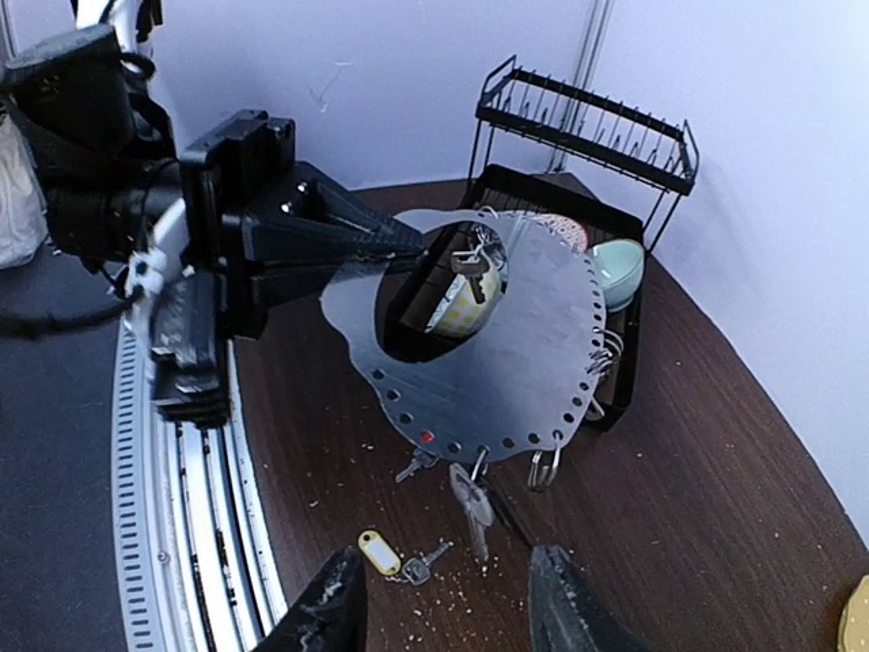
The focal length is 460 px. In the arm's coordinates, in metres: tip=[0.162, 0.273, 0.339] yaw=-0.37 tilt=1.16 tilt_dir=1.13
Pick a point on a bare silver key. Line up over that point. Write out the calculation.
Bare silver key: pixel (417, 569)
Where the gripper would land: (393, 643)
Gap right in the picture ≈ 0.020 m
Gap up in the picture ≈ 0.071 m
Picture right, in the arm's axes = (cos(yaw), sin(yaw)) = (cos(-0.37), sin(-0.37)) = (0.932, -0.362)
Picture up, in the arm's axes = (-sin(yaw), cos(yaw)) = (0.362, 0.932)
Move = gap right × picture right + gap up × picture up = 0.020 × (0.932, -0.362) + 0.071 × (0.362, 0.932) = (0.044, 0.059) m
Goal = tip + move = (0.162, 0.273) + (0.044, 0.059) = (0.206, 0.332) m
Length of the move = √(0.044² + 0.059²) = 0.074 m
Lined up before the move (within 0.02 m)? 0.074 ≥ 0.02, so no
